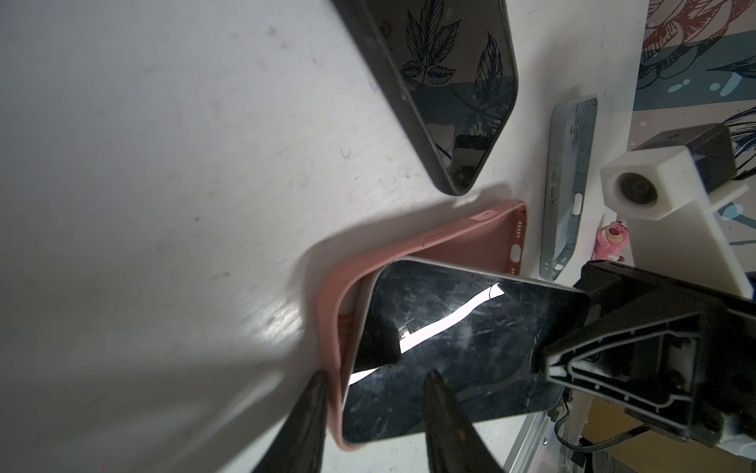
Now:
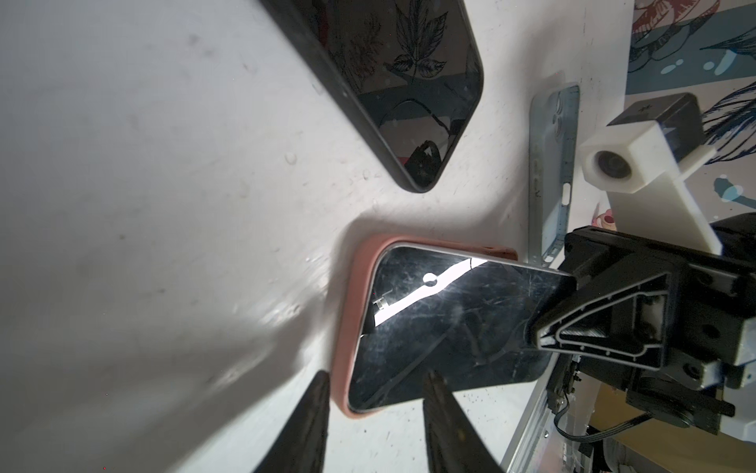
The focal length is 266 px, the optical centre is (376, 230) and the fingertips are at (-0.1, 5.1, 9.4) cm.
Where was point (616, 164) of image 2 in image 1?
[640, 189]
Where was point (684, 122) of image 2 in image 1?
[715, 152]
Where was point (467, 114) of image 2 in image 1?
[502, 121]
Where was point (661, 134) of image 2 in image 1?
[691, 160]
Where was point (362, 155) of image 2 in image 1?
[406, 153]
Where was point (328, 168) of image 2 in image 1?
[376, 164]
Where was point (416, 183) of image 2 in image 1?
[455, 186]
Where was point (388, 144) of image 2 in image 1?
[433, 144]
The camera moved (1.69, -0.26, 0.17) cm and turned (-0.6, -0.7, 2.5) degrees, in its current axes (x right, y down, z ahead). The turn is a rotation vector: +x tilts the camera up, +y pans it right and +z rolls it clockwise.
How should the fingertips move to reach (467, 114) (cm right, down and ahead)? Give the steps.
Same point in image 1: (502, 121)
Lens distortion: small
With the camera's turn undone = (502, 121) rotated by (0.6, 0.7, -2.5) degrees = (502, 112)
Shift in x = 502 − 467 = 35 px
Pixels from centre = 502 − 376 = 126 px
Depth = (focal length × move right − pixels from centre × move ahead) / shift = (266 × 1.69 − 126 × 0.17) / 35 = (449.54 − 21.42) / 35 = 428.12 / 35 = 12.2 cm
Right of the camera ≈ 4.2 cm
Down from the camera ≈ -5.0 cm
Offset = (right, down, depth) − fingertips = (4.2, -5.0, 12.2) − (-0.1, 5.1, 9.4) = (4.3, -10.1, 2.8) cm
If I closed now, would that point be between the fingertips? no
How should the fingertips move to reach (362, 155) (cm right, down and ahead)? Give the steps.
Same point in image 1: (406, 153)
Lens distortion: small
With the camera's turn undone = (406, 153) rotated by (0.6, 0.7, -2.5) degrees = (406, 149)
Shift in x = 406 − 362 = 44 px
Pixels from centre = 406 − 376 = 30 px
Depth = (focal length × move right − pixels from centre × move ahead) / shift = (266 × 1.69 − 30 × 0.17) / 44 = (449.54 − 5.1) / 44 = 444.44 / 44 = 10.1 cm
Right of the camera ≈ -0.5 cm
Down from the camera ≈ -2.7 cm
Offset = (right, down, depth) − fingertips = (-0.5, -2.7, 10.1) − (-0.1, 5.1, 9.4) = (-0.4, -7.8, 0.7) cm
If I closed now, would that point be between the fingertips? no
